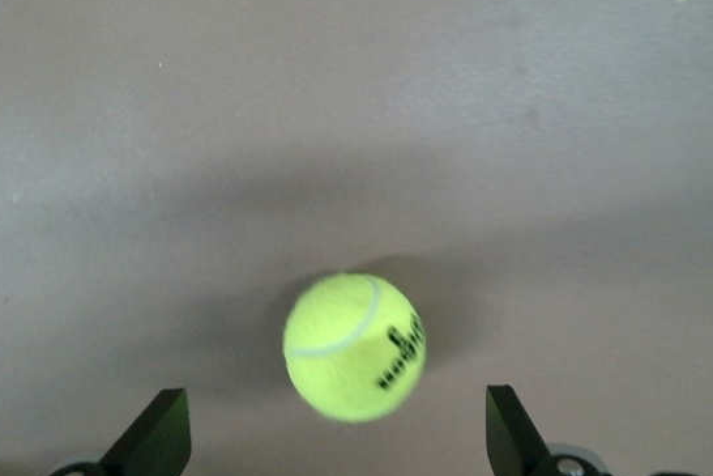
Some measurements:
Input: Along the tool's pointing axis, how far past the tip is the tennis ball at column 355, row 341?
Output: 2.1 in
